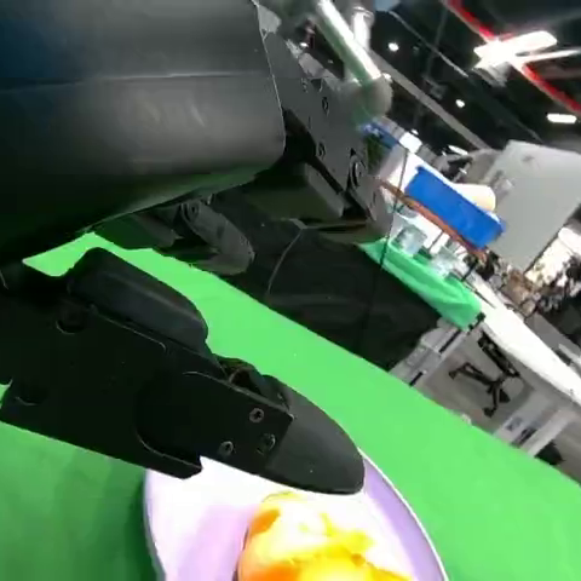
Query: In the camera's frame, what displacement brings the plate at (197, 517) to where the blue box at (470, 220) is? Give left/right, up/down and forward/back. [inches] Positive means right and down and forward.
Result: (17.9, -11.1, 33.5)
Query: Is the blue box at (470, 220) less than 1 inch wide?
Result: nope
